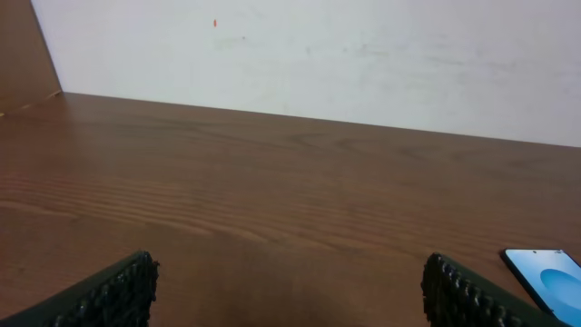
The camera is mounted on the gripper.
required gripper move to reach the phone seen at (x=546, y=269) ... right by 26.9 cm, then down by 16.4 cm, then forward by 15.8 cm
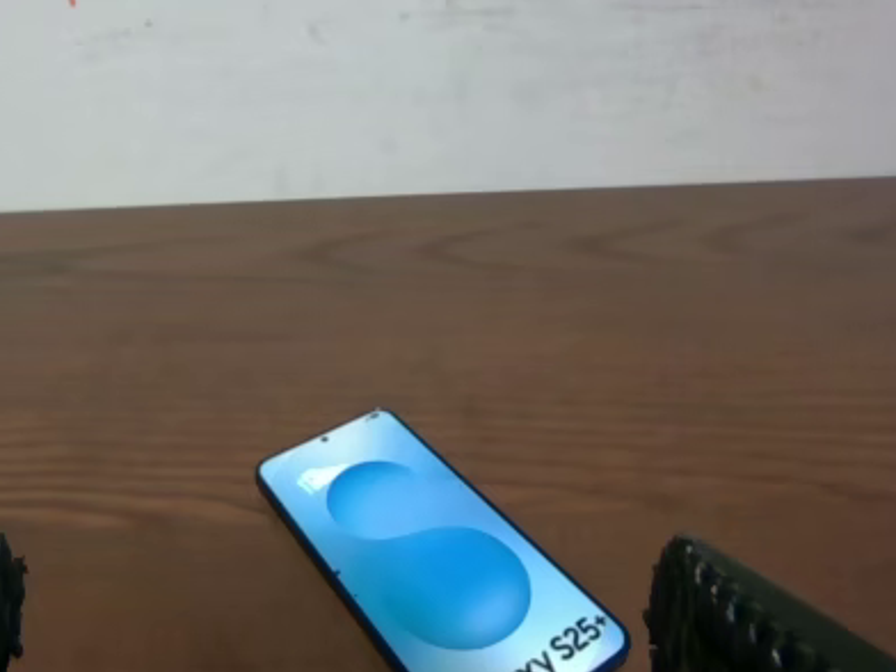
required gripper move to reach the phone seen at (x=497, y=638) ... right by 5.6 cm, then down by 14.7 cm, then forward by 11.4 cm
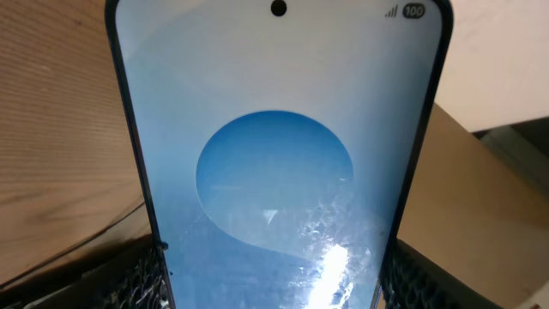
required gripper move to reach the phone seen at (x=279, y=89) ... right by 0.2 cm, then up by 5.6 cm, then back by 0.1 cm
